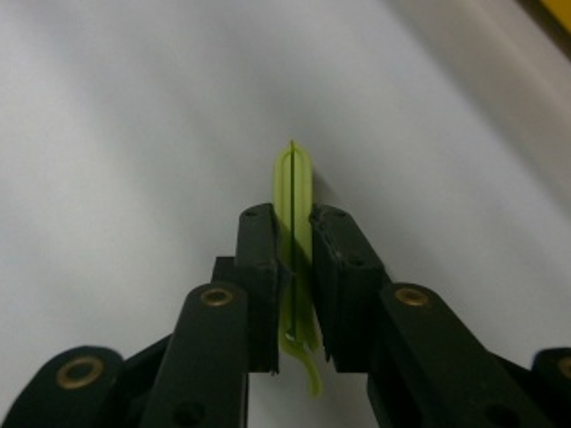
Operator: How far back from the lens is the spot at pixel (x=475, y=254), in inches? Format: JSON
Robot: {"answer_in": 5.4}
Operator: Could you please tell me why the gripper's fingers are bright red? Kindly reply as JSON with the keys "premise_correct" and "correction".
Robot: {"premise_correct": false, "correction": "The gripper's fingers are black, not bright red."}
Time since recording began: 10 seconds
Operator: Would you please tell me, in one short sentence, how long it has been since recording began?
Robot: It has been 10 seconds since recording began.
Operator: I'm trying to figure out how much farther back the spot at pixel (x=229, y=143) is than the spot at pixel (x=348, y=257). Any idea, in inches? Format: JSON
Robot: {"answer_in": 2.2}
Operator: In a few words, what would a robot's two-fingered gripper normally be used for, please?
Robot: Grasping and holding objects
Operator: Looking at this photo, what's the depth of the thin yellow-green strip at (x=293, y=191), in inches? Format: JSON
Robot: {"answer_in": 3.4}
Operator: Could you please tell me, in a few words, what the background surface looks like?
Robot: A plain whitish-grey surface
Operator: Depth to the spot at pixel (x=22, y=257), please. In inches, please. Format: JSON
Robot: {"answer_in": 4.5}
